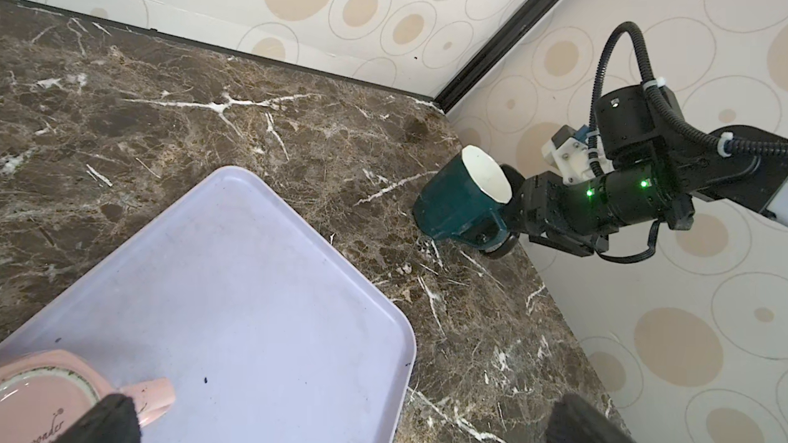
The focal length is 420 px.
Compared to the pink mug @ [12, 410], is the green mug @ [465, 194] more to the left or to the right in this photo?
right

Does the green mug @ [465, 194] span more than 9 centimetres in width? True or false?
true

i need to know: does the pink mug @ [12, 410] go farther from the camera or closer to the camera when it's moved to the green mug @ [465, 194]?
farther

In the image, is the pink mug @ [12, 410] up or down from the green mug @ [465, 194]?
down

